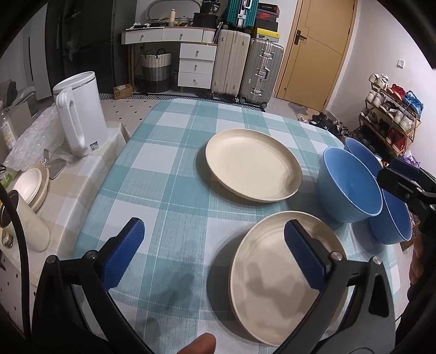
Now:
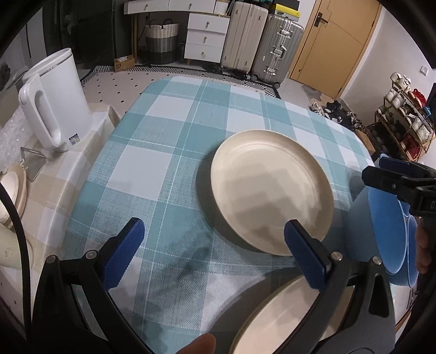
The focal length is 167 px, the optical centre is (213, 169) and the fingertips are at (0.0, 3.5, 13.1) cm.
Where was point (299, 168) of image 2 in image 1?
[273, 154]
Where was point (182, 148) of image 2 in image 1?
[185, 144]
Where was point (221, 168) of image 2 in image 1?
[213, 153]
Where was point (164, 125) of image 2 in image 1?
[171, 131]
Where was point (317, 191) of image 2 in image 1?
[288, 168]
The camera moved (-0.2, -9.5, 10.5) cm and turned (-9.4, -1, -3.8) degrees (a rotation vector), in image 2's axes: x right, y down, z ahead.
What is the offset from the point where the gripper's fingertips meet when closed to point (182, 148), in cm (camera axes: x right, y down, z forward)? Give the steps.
Match in image 1: (185, 144)
Lens distortion: small
Corrected for the turn = (185, 144) rotated by (9.4, 1, 3.8) degrees = (190, 113)
Disparity in y = 113 - 148 = -35 px
Pixels from centre = 113 - 169 = -56 px
Depth = (focal length · move down - pixels from centre · move ahead) / disparity = (167 · (-9.5) - (-56) · 10.5) / (-35) = (-1586.5 - (-588)) / (-35) = -998.5 / (-35) = 28.5 cm
Right of the camera = (x - centre x) · depth / focal length = (182 - 213) · 28.5 / 167 = -5.3 cm
Down from the camera = (y - centre y) · depth / focal length = (148 - 169) · 28.5 / 167 = -3.6 cm
From the fingertips = (right, down, depth) - fingertips = (-5.3, -3.6, 28.5) - (0.0, 3.5, 13.1) = (-5.3, -7.1, 15.4) cm
If I closed now, would that point be between the fingertips? no
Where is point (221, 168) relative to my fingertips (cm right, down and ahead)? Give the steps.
Match in image 1: (213, 153)
Lens distortion: small
Corrected for the turn = (213, 153) rotated by (9.4, 1, 3.8) degrees = (218, 125)
Disparity in y = 125 - 168 = -43 px
Pixels from centre = 125 - 169 = -44 px
Depth = (focal length · move down - pixels from centre · move ahead) / disparity = (167 · (-9.5) - (-44) · 10.5) / (-43) = (-1586.5 - (-462)) / (-43) = -1124.5 / (-43) = 26.2 cm
Right of the camera ≈ 1.4 cm
Down from the camera ≈ -0.1 cm
From the fingertips = (right, down, depth) - fingertips = (1.4, -0.1, 26.2) - (0.0, 3.5, 13.1) = (1.4, -3.6, 13.1) cm
If I closed now, would that point be between the fingertips? no
